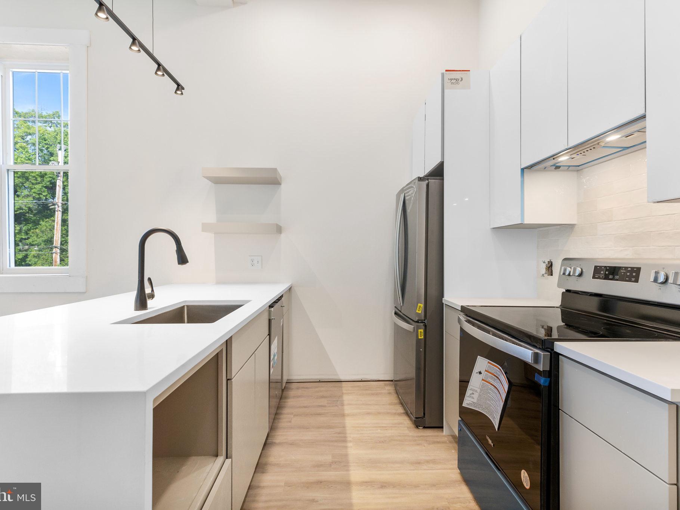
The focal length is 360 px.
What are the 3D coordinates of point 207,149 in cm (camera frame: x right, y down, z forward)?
(-114, -90, 310)

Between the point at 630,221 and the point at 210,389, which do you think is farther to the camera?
the point at 630,221

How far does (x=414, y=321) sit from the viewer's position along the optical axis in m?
2.36

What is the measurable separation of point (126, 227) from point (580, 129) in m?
3.22

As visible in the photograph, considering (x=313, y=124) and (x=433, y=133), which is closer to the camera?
(x=433, y=133)

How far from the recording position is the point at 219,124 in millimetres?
3098

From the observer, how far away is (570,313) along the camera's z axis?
162cm

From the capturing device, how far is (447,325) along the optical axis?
2.21m

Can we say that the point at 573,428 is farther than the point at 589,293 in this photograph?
No

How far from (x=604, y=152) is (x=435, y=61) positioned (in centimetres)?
197

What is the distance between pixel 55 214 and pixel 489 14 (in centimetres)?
402

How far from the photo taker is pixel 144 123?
3072 mm

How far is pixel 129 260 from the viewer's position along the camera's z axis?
306 centimetres

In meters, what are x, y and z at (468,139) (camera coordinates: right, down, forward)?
(0.81, -0.73, 2.28)

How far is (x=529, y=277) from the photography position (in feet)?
7.58

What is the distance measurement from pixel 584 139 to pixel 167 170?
296 centimetres

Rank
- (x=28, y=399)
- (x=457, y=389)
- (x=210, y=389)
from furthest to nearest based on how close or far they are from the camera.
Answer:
1. (x=457, y=389)
2. (x=210, y=389)
3. (x=28, y=399)

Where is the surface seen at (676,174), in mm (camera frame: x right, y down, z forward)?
(1001, -240, 1070)

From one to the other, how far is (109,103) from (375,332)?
2.98 metres

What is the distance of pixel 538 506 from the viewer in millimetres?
1118

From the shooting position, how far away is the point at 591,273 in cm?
155

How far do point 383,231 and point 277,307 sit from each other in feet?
4.07

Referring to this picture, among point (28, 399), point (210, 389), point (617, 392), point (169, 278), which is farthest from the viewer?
point (169, 278)
